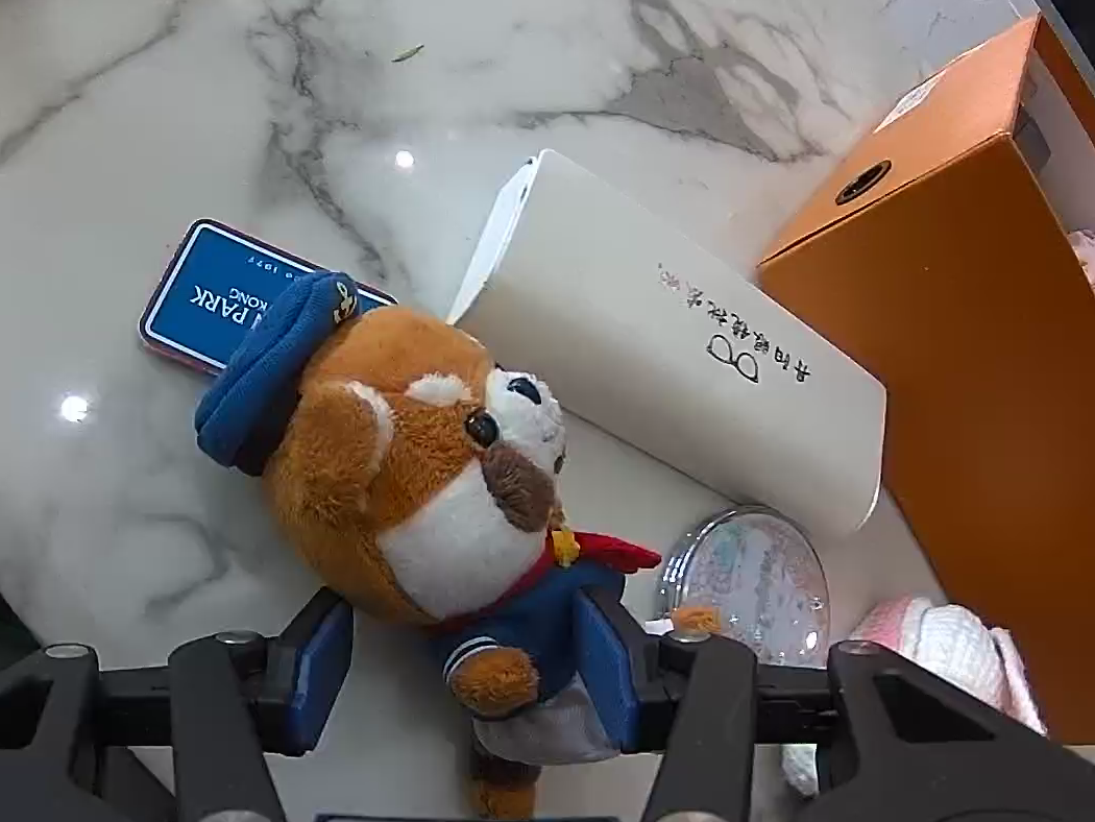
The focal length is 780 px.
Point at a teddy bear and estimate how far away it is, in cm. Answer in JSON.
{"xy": [407, 459], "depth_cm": 13.3}
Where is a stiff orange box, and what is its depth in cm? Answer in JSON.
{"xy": [1078, 521], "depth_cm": 22.1}
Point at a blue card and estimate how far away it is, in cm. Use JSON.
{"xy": [221, 280], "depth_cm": 18.8}
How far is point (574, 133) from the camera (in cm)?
26.3
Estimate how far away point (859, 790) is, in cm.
6.0
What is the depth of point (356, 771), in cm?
18.1
